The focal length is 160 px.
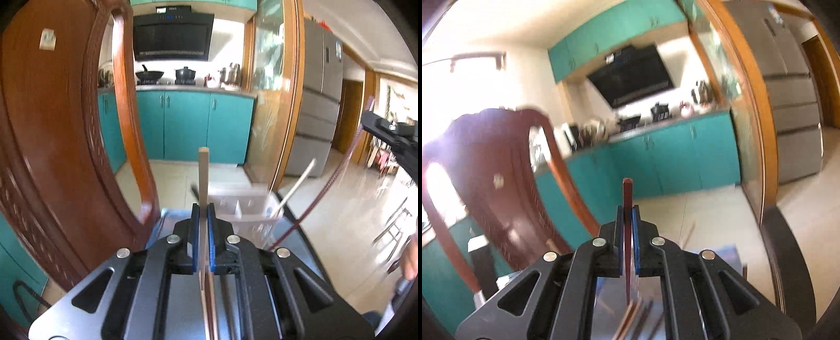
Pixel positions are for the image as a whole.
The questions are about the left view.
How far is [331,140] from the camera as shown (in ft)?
4.65

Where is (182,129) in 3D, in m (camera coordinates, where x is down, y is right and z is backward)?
(-0.378, -0.175, -1.464)

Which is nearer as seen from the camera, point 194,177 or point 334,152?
point 194,177

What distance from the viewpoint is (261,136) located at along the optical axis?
1.34m

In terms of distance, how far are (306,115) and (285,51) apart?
714 millimetres

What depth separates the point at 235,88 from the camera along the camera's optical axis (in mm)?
1586

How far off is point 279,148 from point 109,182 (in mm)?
1078

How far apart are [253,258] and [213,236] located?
0.088 feet

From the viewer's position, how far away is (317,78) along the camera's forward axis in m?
1.10

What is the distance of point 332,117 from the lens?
1279 mm

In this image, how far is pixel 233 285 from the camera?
267mm

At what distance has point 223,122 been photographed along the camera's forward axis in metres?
1.47

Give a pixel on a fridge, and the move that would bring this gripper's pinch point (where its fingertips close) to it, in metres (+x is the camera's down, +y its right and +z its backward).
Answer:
[319, 104], offset (-0.696, 1.198, -1.092)

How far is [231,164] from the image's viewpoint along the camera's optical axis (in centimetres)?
169.4

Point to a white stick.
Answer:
[295, 187]

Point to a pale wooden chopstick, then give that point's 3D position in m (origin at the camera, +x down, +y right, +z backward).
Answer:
(203, 173), at (0.002, 0.001, -0.101)

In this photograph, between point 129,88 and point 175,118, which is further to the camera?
point 175,118

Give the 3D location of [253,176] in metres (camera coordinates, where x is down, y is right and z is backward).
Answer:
(0.062, 0.492, -1.471)

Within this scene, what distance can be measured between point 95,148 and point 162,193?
1.11 meters

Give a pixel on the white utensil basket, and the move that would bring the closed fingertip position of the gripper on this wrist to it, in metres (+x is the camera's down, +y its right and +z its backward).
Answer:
(244, 207), offset (0.036, 0.082, -0.164)

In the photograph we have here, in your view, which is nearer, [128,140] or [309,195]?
[128,140]
